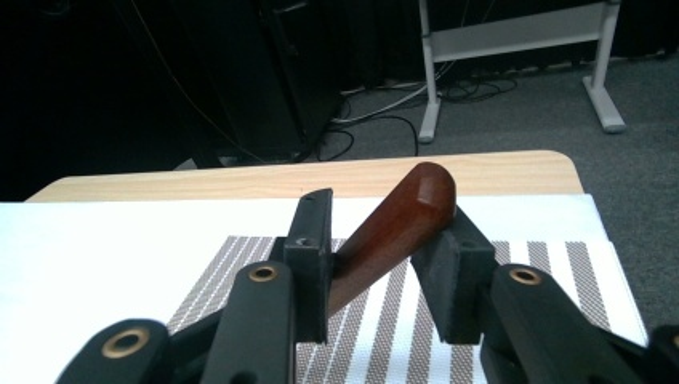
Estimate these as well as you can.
What's the range from the camera to the brown handle @ [393, 229], in feet? 0.3
Guess how far the spot at pixel [45, 215] is from the lens. Give it in feet. 1.6
Is the spot at pixel [418, 109] less than 8 ft from the camera? yes
